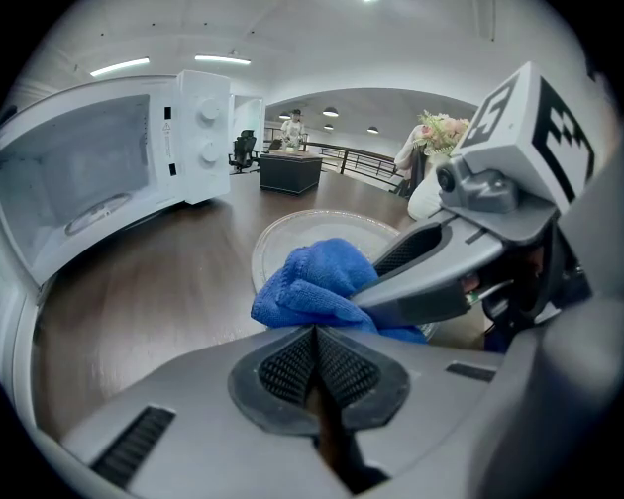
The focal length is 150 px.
nearer the camera, the surface at (175, 240) or the surface at (312, 339)	The surface at (312, 339).
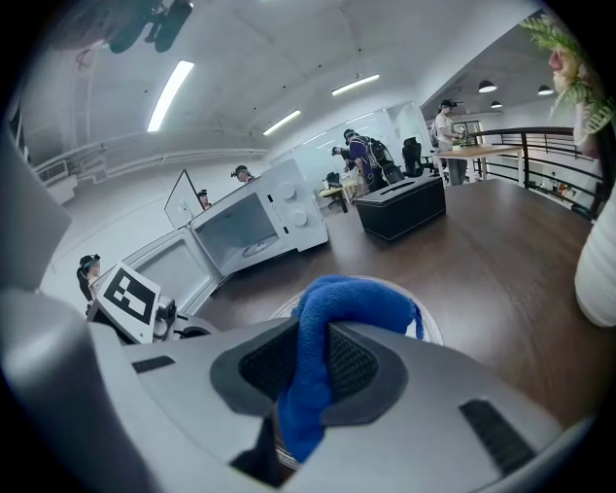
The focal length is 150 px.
nearer the camera, the surface at (184, 222) or the surface at (224, 180)	The surface at (184, 222).
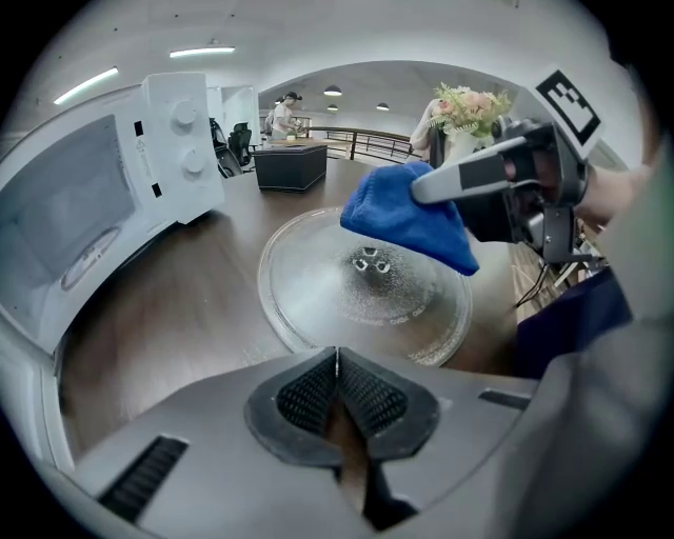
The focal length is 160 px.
nearer the camera, the surface at (288, 123) or the surface at (409, 268)	The surface at (409, 268).
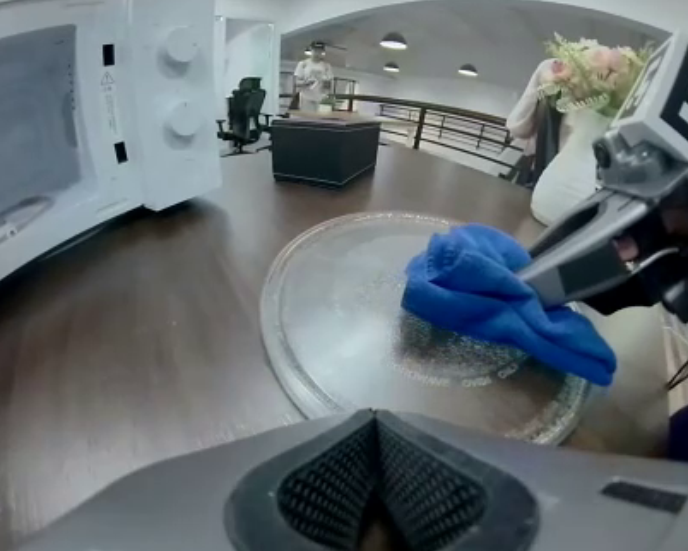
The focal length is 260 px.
nearer the camera, the surface at (389, 165) or the surface at (286, 219)	The surface at (286, 219).
